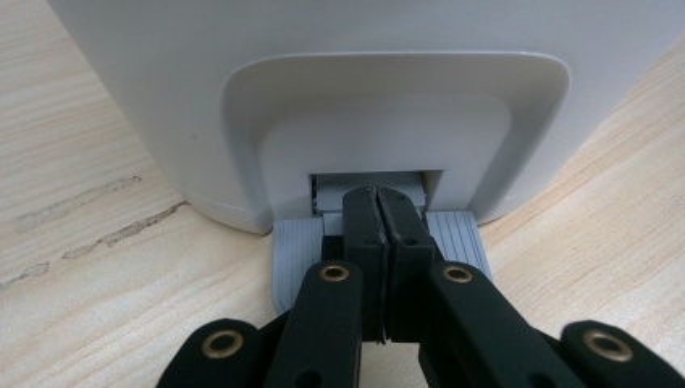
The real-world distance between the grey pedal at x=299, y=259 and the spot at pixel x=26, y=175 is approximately 129 millimetres.
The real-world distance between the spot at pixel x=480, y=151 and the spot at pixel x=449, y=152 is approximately 9 millimetres.
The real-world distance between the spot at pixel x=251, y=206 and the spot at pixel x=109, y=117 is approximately 107 millimetres.
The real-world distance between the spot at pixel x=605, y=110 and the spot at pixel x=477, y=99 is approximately 34 millimetres.
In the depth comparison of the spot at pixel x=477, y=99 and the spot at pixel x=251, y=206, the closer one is the spot at pixel x=477, y=99.
